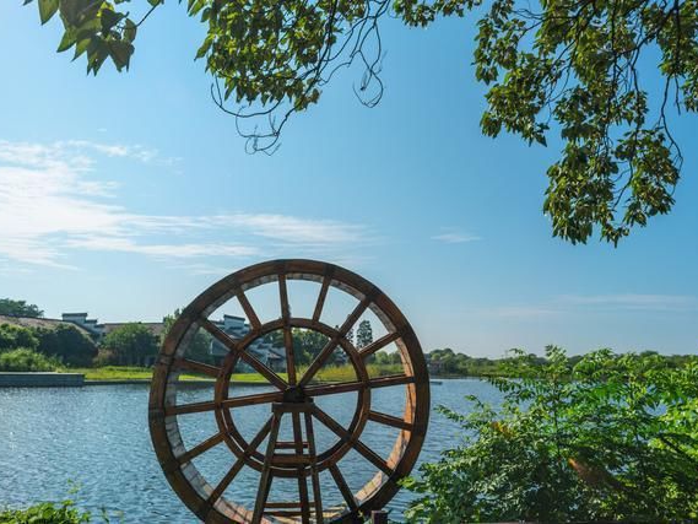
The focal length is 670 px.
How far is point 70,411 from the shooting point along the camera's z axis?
3094 cm

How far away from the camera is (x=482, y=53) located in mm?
7939

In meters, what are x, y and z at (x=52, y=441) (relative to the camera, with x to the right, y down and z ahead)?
(-9.97, 6.02, 22.59)

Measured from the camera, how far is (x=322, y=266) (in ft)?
23.1

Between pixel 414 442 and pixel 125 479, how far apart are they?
1132 cm

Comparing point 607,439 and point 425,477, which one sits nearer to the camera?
point 607,439

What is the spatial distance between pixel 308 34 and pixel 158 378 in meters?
3.74

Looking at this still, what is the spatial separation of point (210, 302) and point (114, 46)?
155 inches

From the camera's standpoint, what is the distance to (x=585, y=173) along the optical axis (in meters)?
7.67

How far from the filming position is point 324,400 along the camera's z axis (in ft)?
144

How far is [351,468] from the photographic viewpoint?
54.1 feet

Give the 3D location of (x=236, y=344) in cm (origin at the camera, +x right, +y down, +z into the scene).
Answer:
(-119, 86, 703)

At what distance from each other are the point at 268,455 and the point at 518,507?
8.45 feet

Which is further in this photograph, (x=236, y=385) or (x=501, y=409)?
(x=236, y=385)

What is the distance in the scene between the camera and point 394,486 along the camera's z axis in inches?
268

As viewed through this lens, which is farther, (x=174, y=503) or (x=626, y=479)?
(x=174, y=503)

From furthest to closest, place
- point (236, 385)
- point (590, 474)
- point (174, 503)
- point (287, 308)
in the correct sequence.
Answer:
point (236, 385)
point (174, 503)
point (287, 308)
point (590, 474)

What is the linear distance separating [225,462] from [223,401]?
1215 centimetres

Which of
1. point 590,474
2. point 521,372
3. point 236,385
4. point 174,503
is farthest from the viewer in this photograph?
point 236,385

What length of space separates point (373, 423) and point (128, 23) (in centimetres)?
2364

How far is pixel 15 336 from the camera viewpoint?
5135cm

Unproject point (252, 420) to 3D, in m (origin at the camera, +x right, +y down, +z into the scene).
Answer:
(-4.34, 7.10, 29.98)

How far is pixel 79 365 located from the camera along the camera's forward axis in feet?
186
